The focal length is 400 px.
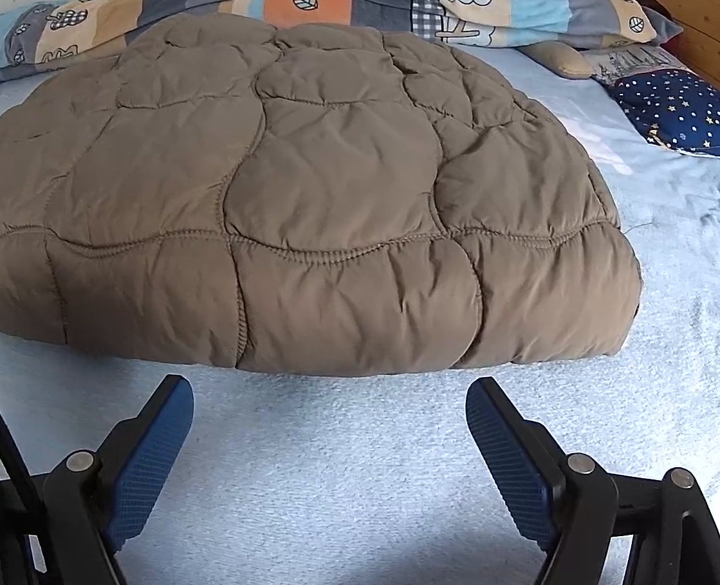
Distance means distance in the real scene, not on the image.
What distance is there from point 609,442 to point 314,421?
0.159 meters

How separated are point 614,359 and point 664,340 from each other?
59mm

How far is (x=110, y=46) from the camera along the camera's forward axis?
604 millimetres

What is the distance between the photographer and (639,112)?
0.506m

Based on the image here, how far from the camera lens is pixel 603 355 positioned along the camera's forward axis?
0.669 ft

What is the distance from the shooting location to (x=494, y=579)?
0.450 feet

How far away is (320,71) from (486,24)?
0.615 metres

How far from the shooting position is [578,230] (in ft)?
0.538

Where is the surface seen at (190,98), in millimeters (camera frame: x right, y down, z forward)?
(-94, -108, 186)

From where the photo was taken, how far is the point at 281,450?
0.560ft

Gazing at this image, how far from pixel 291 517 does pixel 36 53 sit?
1.022 metres

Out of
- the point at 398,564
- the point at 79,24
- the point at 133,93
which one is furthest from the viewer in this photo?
the point at 79,24

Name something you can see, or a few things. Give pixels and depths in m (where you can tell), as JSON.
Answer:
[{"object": "bed", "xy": [337, 549], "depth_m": 0.146}, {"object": "long patchwork bolster", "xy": [311, 2], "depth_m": 0.606}, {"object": "navy star-print pillow", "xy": [697, 115]}, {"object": "brown quilted coat", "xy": [273, 189], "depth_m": 0.157}]

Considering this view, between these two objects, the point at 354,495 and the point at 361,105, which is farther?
the point at 361,105

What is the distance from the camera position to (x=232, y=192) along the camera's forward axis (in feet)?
0.518

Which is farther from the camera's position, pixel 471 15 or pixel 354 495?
pixel 471 15

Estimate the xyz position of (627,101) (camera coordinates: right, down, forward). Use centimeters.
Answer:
(50.3, -33.9, 54.0)

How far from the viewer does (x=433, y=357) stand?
0.158 meters
